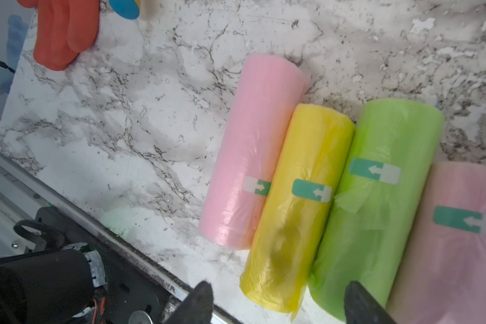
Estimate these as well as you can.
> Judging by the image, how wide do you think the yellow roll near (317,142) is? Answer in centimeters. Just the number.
4
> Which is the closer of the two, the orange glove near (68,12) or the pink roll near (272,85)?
pink roll
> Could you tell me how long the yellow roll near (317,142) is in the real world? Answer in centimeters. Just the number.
13
